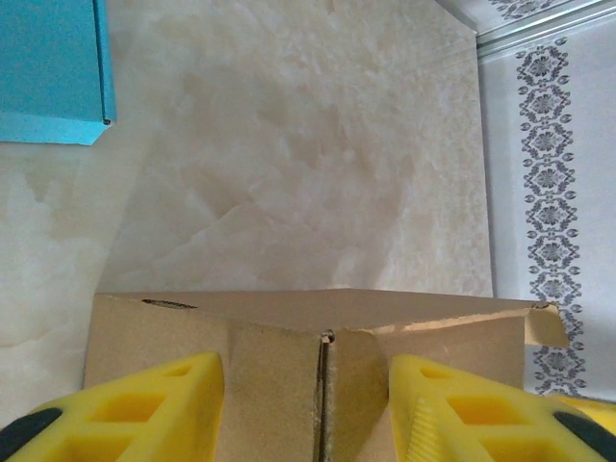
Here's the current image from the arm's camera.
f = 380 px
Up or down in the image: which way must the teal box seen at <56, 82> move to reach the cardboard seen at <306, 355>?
down
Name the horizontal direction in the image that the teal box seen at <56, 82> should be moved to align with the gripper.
right
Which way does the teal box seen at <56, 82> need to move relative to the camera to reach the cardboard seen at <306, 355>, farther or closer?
closer
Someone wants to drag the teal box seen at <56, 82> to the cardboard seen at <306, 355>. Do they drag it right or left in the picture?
right
